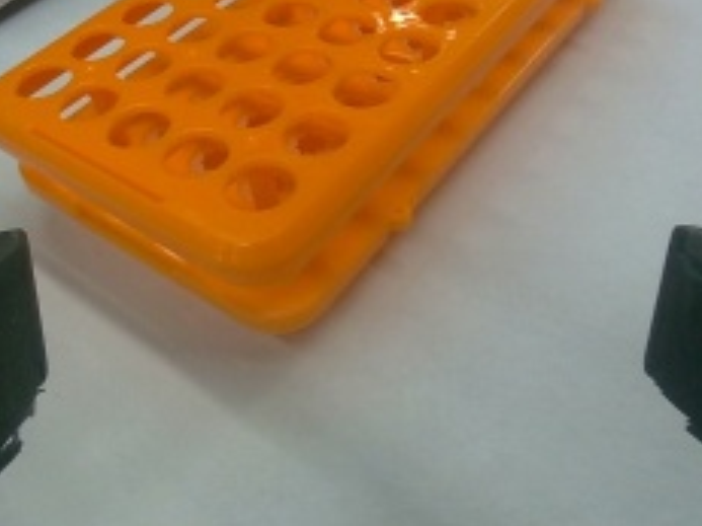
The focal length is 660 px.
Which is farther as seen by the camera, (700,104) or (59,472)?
(700,104)

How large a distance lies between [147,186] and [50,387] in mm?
68

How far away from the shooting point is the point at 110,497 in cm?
16.2

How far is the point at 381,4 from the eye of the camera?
0.21m

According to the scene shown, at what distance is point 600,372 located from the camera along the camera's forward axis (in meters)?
0.18

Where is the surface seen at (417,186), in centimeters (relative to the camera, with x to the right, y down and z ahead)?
(1.9, -2.2, 19.7)

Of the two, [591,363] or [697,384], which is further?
[591,363]

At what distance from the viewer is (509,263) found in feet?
0.67

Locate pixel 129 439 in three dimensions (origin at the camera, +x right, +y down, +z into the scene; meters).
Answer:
(-0.059, 0.047, 0.172)

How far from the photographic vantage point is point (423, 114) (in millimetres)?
180

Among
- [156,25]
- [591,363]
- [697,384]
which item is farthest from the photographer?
[156,25]

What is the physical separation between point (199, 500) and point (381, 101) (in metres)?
0.12

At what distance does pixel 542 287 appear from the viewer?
19.8cm

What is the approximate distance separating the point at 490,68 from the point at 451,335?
3.23 inches

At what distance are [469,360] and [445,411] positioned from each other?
0.02m

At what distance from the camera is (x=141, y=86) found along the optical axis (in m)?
0.19

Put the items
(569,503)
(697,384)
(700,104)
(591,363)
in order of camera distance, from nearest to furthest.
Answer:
(697,384)
(569,503)
(591,363)
(700,104)

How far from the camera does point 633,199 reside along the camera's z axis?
0.715ft

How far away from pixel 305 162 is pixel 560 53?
0.15 metres

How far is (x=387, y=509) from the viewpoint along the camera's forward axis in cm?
15.8

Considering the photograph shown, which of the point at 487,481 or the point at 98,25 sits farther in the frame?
the point at 98,25

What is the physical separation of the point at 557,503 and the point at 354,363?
0.06 metres

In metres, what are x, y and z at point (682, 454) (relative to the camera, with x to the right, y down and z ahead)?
(0.078, 0.045, 0.163)
